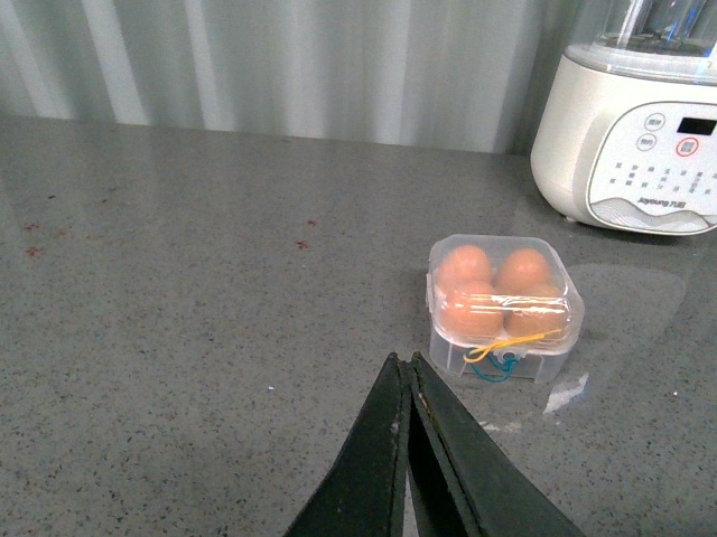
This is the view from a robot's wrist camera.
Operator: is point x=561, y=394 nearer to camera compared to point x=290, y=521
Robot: No
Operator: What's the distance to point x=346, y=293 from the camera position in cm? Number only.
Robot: 39.1
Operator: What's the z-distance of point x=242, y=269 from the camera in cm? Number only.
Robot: 41.5
